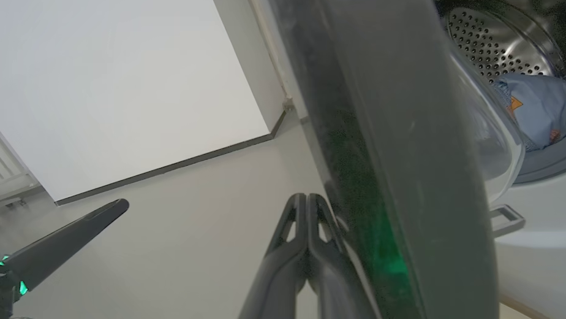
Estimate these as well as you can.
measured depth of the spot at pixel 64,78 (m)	1.6
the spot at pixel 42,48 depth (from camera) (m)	1.5
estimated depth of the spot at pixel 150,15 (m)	1.3
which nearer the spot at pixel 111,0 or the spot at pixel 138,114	spot at pixel 111,0
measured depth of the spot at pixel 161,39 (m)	1.4
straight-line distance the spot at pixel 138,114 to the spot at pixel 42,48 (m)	0.6
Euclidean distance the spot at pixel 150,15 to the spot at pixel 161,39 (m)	0.1
